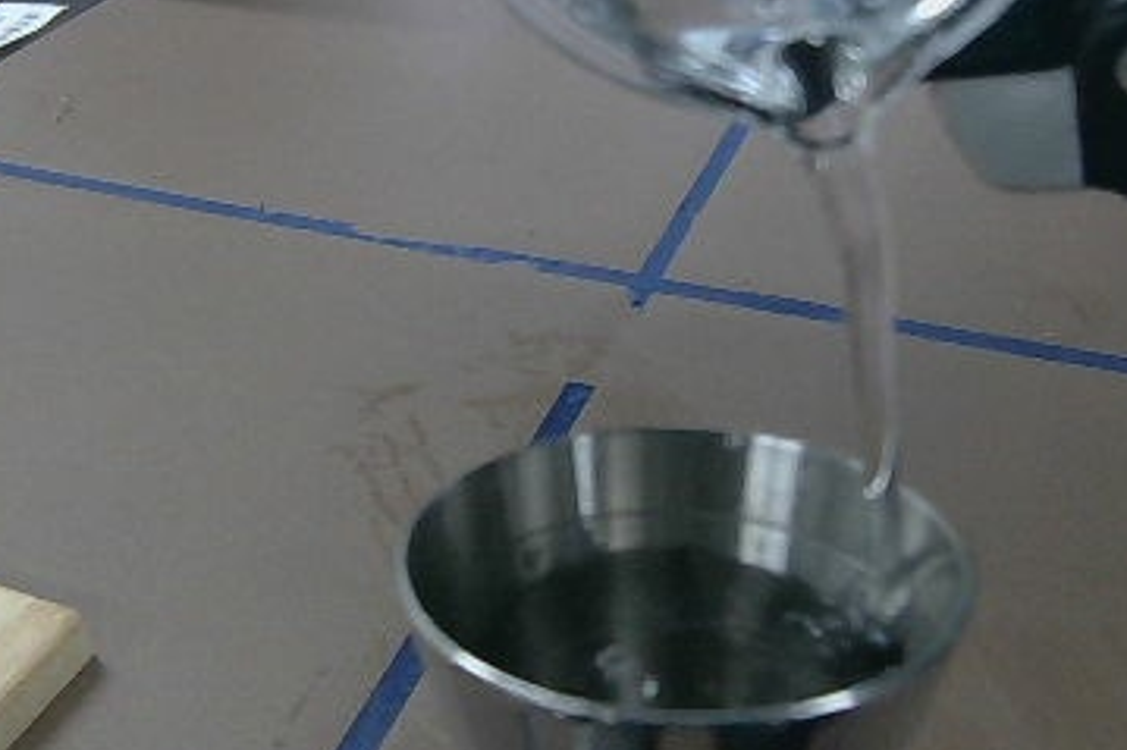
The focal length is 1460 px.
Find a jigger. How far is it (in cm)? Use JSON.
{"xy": [689, 638], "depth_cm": 12.4}
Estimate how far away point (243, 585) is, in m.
0.438
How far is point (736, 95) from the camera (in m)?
0.120
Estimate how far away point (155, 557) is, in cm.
45.0
